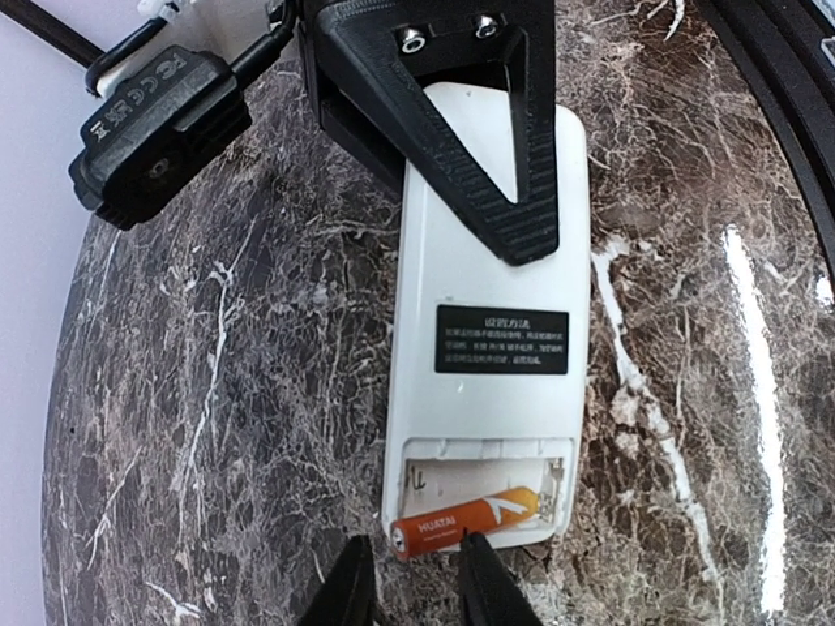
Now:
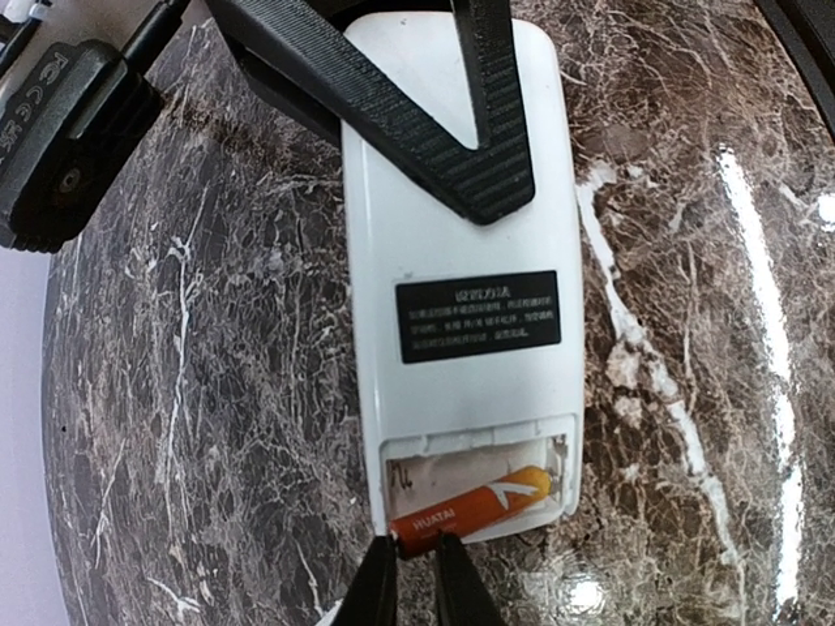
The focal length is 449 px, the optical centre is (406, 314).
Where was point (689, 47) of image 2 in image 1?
[699, 141]
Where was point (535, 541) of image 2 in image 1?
[540, 556]
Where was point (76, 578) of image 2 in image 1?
[62, 578]
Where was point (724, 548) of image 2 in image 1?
[706, 566]
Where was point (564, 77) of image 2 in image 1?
[591, 160]
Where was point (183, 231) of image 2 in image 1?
[227, 257]
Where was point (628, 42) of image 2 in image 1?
[648, 134]
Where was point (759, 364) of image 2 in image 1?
[739, 410]
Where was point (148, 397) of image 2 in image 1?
[173, 408]
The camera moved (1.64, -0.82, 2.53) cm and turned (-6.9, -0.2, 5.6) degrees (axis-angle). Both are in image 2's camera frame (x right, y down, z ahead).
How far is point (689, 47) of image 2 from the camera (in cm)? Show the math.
Match in image 1: (699, 141)
Lens distortion: too large to triangulate
Estimated depth: about 12.6 cm
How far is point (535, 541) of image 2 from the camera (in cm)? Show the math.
Match in image 1: (540, 556)
Lens distortion: too large to triangulate
Estimated depth: about 13.5 cm
